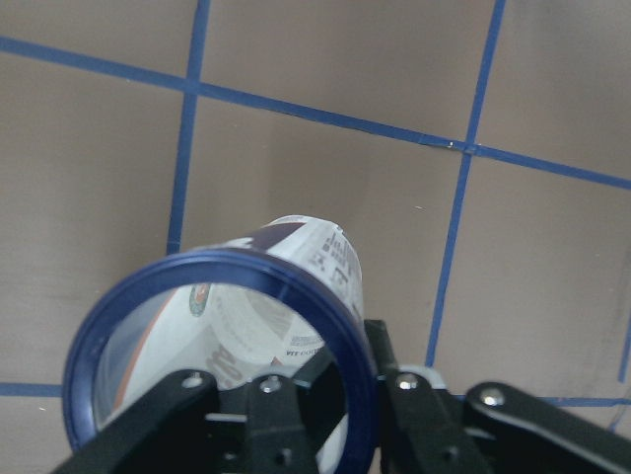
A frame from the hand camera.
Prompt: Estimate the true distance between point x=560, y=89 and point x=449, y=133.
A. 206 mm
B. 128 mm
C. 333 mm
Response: B. 128 mm

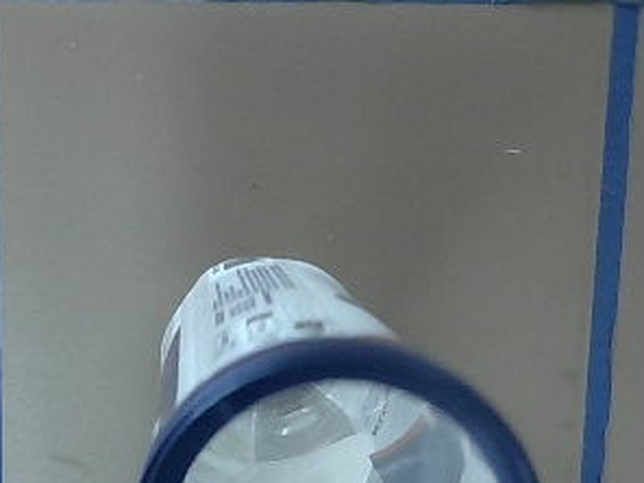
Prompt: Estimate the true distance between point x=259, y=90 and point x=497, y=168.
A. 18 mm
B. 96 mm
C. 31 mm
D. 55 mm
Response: B. 96 mm

